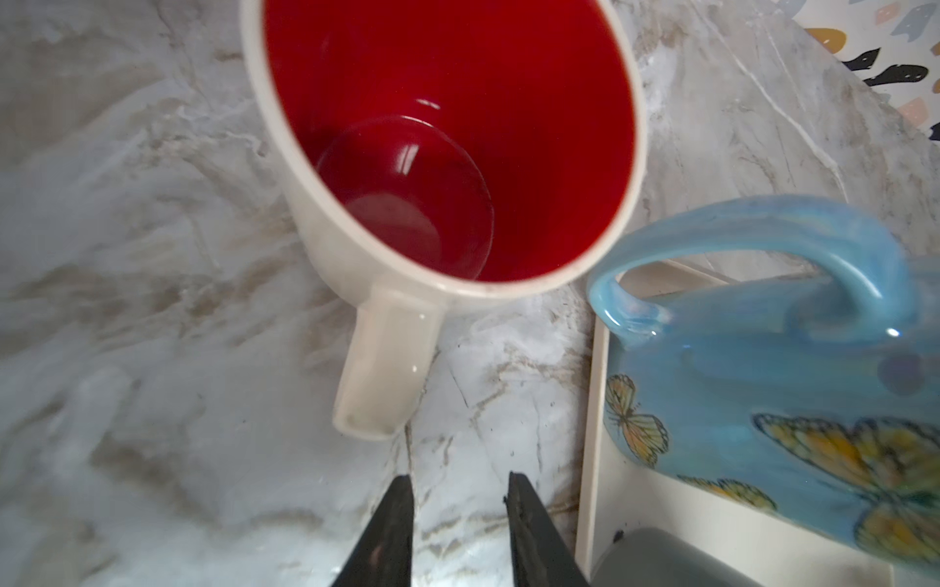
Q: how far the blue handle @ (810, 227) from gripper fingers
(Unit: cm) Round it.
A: Distance is 11 centimetres.
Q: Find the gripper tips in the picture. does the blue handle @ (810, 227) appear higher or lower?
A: In the picture, the blue handle @ (810, 227) appears higher than the gripper tips.
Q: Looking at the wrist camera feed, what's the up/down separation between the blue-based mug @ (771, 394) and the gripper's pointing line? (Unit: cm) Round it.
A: Nudge it 2 centimetres up.
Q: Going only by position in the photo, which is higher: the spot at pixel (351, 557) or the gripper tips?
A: The gripper tips are higher in the photo.
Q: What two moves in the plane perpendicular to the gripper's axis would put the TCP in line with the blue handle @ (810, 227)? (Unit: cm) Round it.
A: Go 8 centimetres right and 7 centimetres up.
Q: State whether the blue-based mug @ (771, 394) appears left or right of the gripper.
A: For the blue-based mug @ (771, 394), it's right.
